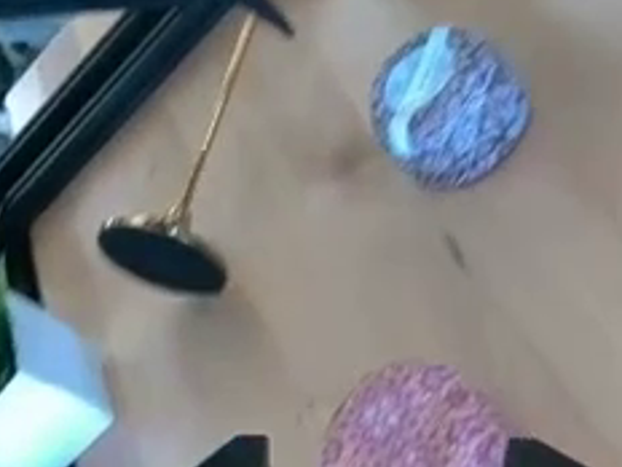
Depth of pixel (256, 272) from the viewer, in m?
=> roughly 0.434 m
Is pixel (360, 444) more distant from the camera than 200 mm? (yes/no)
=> yes
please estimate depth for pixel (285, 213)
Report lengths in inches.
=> roughly 17.3 in
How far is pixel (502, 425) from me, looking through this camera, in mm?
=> roughly 284 mm
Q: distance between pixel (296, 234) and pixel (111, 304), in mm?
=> roughly 138 mm
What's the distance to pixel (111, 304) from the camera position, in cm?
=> roughly 50.4 cm
